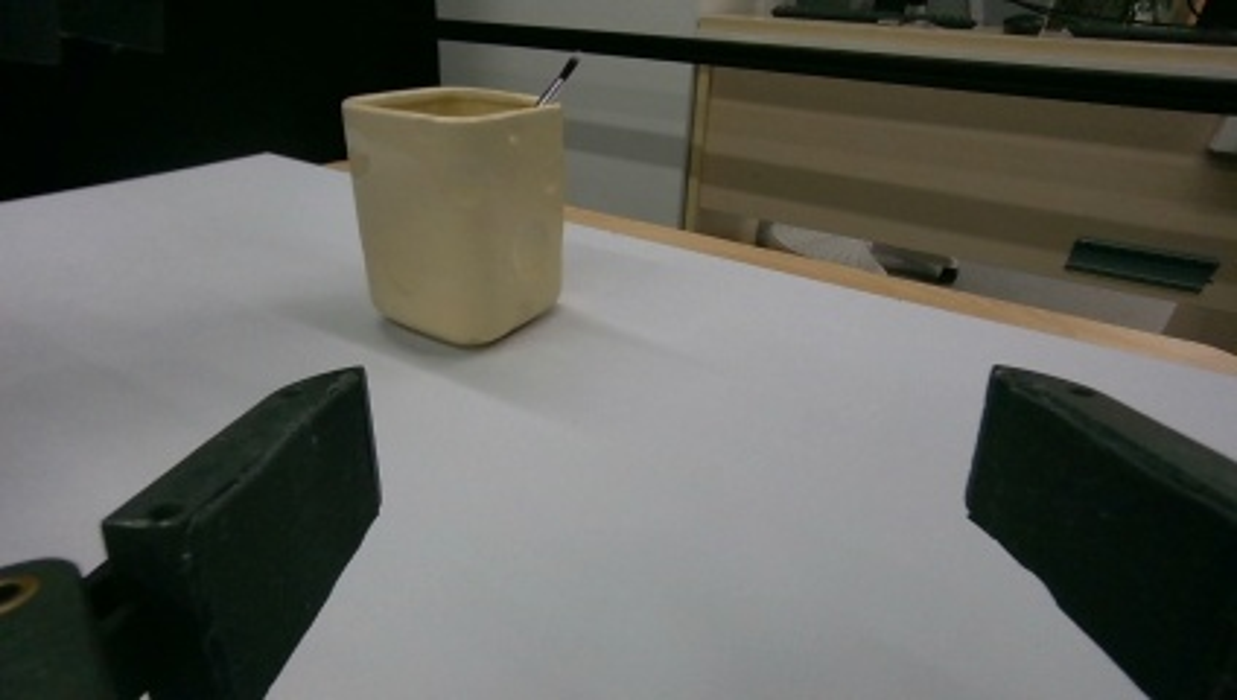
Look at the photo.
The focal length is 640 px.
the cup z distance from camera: 271 mm
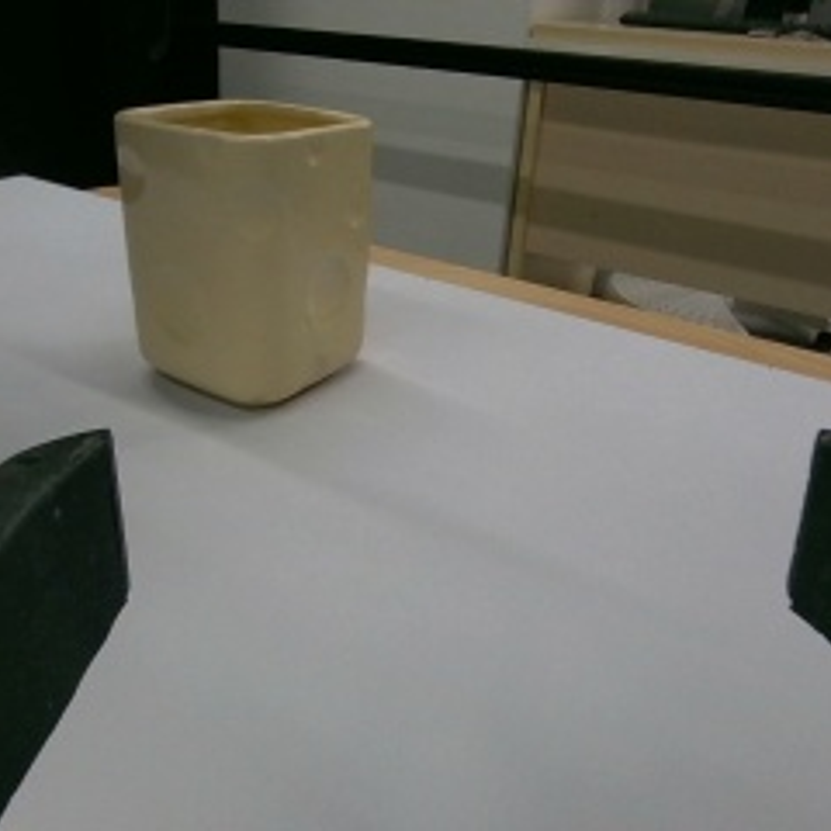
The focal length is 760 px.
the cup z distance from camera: 273 mm
